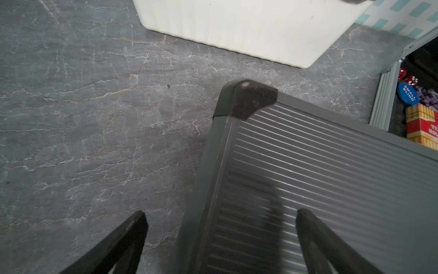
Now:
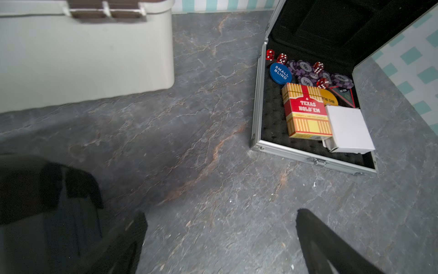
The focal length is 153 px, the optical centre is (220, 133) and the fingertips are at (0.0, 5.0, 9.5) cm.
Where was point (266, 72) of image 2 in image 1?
[393, 88]
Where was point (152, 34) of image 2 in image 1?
[346, 17]
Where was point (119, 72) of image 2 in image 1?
[293, 38]
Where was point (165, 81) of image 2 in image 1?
[308, 62]
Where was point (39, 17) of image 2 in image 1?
out of view
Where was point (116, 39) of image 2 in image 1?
[322, 10]
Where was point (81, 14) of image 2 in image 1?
out of view
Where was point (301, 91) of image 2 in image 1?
[433, 116]
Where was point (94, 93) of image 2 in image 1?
[258, 49]
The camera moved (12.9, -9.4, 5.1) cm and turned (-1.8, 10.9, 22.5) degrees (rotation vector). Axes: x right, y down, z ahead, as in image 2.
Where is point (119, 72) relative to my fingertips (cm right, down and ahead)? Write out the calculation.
Match in image 1: (293, 38)
Lens distortion: small
With the camera's turn undone = (293, 38) rotated by (1.8, -10.9, -22.5) degrees = (221, 21)
Disparity in x = 221 - 119 = 102 px
Pixels from centre = 221 - 220 = 1 px
Depth = (focal length · move right - pixels from centre · move ahead) / disparity = (153 · 12.9 - 1 · 5.1) / 102 = (1973.7 - 5.1) / 102 = 1968.6 / 102 = 19.3 cm
Right of the camera ≈ -12.8 cm
Down from the camera ≈ -7.2 cm
Offset = (right, down, depth) - fingertips = (-12.8, -7.2, 19.3) - (0.0, 5.0, 9.5) = (-12.8, -12.2, 9.8) cm
Between the fingers? no
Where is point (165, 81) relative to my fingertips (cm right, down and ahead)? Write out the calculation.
Match in image 1: (308, 62)
Lens distortion: small
With the camera's turn undone = (308, 62) rotated by (1.8, -10.9, -22.5) degrees = (243, 40)
Disparity in x = 243 - 165 = 78 px
Pixels from centre = 243 - 220 = 23 px
Depth = (focal length · move right - pixels from centre · move ahead) / disparity = (153 · 12.9 - 23 · 5.1) / 78 = (1973.7 - 117.3) / 78 = 1856.4 / 78 = 23.8 cm
Right of the camera ≈ -8.6 cm
Down from the camera ≈ -7.5 cm
Offset = (right, down, depth) - fingertips = (-8.6, -7.5, 23.8) - (0.0, 5.0, 9.5) = (-8.6, -12.5, 14.3) cm
Between the fingers? no
